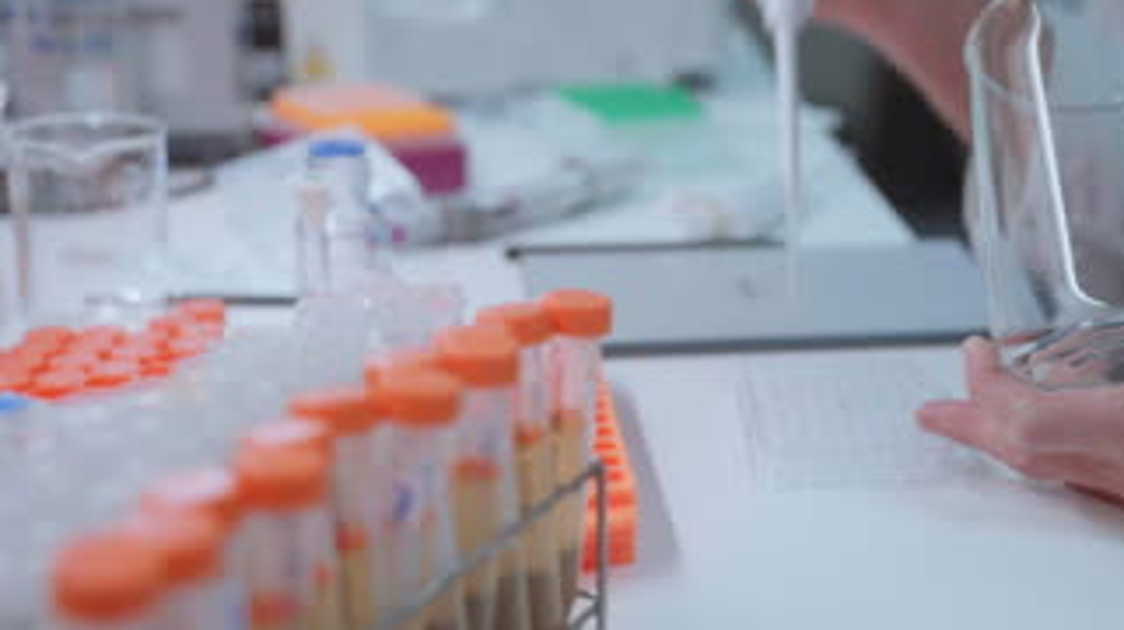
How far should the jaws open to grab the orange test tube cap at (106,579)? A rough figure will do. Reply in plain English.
In reality, the orange test tube cap at (106,579) is 1 inch wide.
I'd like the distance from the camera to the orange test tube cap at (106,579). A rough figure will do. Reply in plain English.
The orange test tube cap at (106,579) sits 24 inches from the camera.
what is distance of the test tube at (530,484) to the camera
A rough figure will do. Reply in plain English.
The estimated depth of the test tube at (530,484) from the camera is 31 inches.
